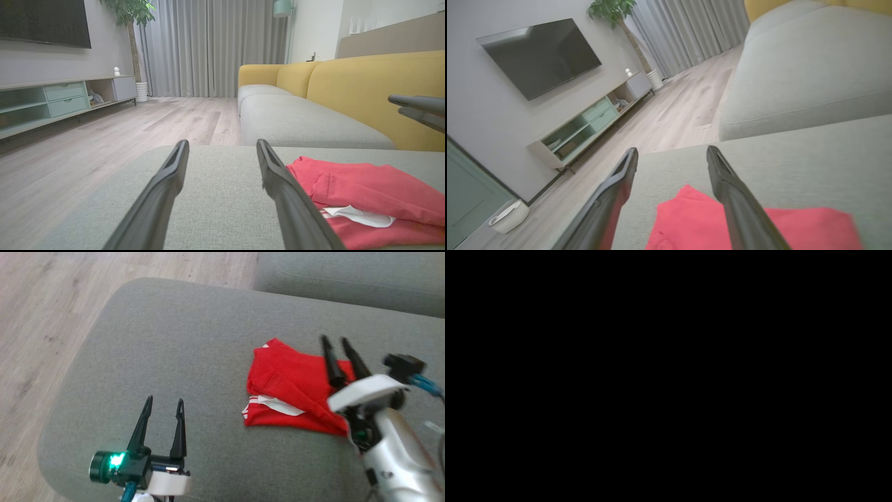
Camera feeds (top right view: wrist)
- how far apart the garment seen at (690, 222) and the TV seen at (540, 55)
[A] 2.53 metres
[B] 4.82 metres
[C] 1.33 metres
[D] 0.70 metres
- [A] 2.53 metres
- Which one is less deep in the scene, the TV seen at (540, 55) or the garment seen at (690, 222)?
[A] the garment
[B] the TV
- [A] the garment
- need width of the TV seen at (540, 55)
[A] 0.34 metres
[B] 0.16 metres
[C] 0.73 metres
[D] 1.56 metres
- [C] 0.73 metres
